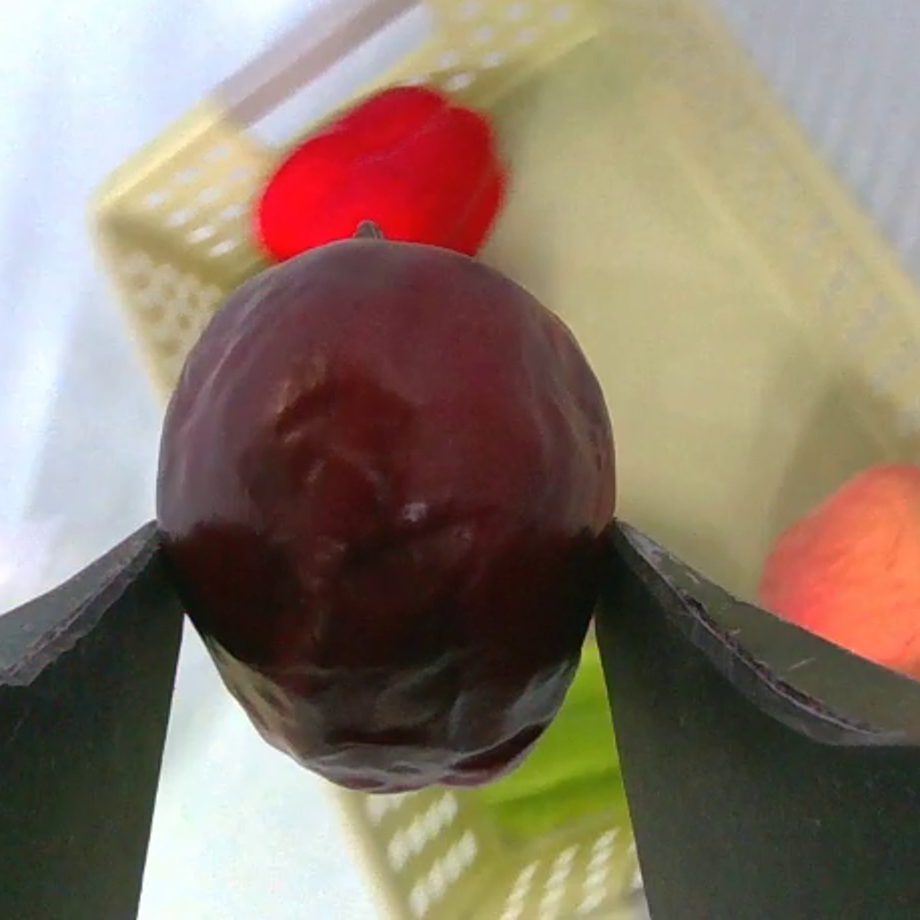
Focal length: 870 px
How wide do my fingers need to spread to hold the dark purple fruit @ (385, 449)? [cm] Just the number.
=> 6.6
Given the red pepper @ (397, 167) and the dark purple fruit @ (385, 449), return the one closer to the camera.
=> dark purple fruit
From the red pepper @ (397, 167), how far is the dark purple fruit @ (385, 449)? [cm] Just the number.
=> 21.5
